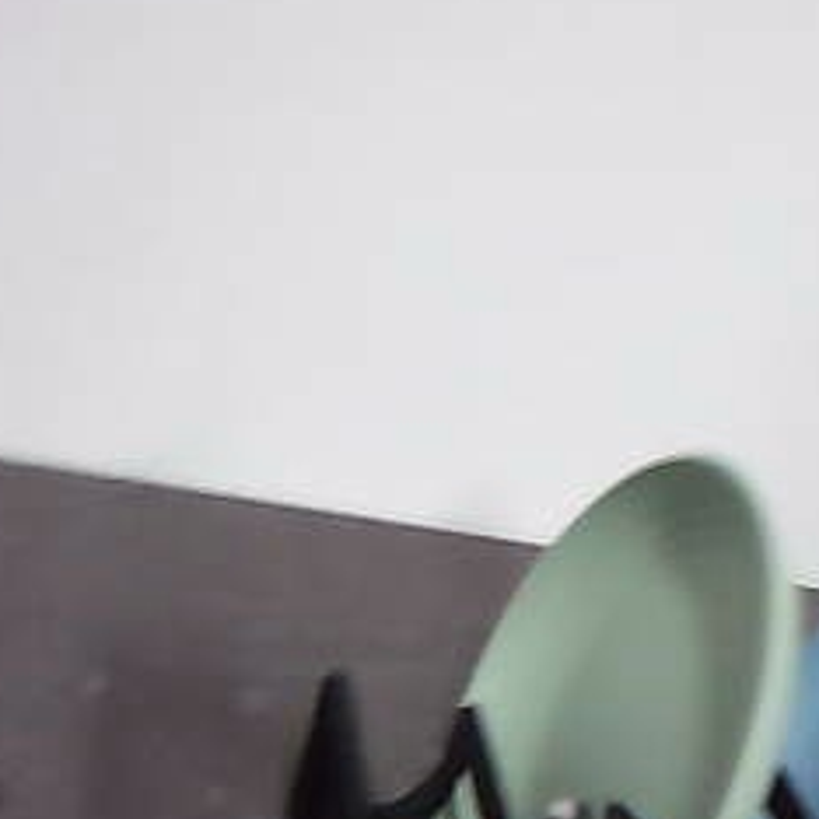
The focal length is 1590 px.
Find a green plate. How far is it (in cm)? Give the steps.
Position in the image: (638, 666)
Endpoints: (602, 802), (692, 460)
Size in the image = sqrt((692 - 602)^2 + (802 - 460)^2) = 354 px
Physical size: about 11.6 cm
Distance = focal length * physical size / size in the image = 1590 * 11.6 / 354 = 52.1 cm
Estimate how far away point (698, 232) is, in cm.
84.5
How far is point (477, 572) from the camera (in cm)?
80.7
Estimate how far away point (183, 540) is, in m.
0.74
